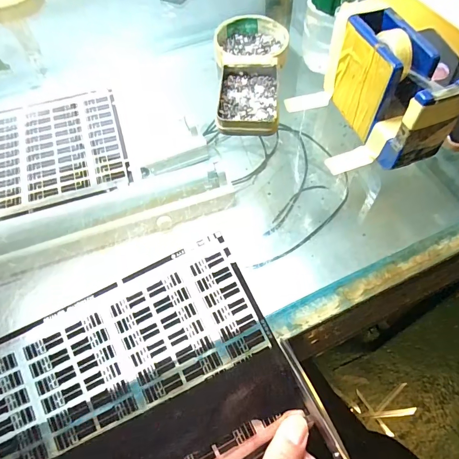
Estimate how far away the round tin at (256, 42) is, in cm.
39.0
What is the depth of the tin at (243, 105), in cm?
35.2
